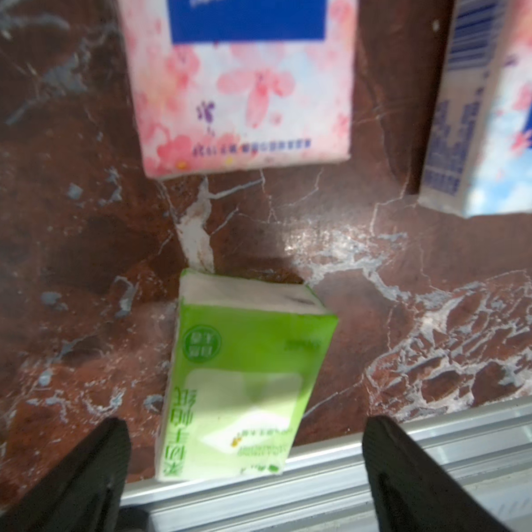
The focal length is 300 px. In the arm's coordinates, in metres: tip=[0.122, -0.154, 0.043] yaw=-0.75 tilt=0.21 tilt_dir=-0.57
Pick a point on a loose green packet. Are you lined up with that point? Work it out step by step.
Loose green packet: at (234, 367)
Where the gripper would land: (239, 410)
Offset right in the picture: about -0.001 m
Offset up in the picture: about 0.017 m
Picture right, in the arm's axes = (cos(yaw), sin(yaw)) = (cos(-0.75), sin(-0.75)) = (0.732, -0.682)
Picture up, in the arm's axes = (-sin(yaw), cos(yaw)) = (0.682, 0.732)
Move = offset right * picture right + offset up * picture up = -0.001 * (0.732, -0.682) + 0.017 * (0.682, 0.732) = (0.011, 0.013) m
Goal = tip + move = (0.122, -0.154) + (0.011, 0.013) = (0.133, -0.141) m
Distance to move = sqrt(0.011^2 + 0.013^2) = 0.017 m
Lined up (within 0.02 m)? 0.017 < 0.02, so yes
